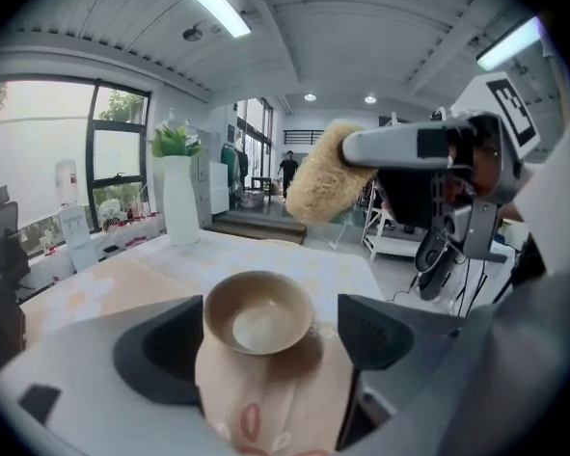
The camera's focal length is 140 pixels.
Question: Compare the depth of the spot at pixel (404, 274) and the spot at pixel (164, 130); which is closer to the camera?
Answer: the spot at pixel (164, 130)

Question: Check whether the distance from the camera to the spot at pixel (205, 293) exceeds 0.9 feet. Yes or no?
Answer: no

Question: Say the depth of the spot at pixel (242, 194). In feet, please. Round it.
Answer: about 11 feet

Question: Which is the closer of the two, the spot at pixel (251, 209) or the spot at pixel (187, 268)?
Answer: the spot at pixel (187, 268)

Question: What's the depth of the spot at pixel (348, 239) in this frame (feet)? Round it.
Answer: about 9 feet

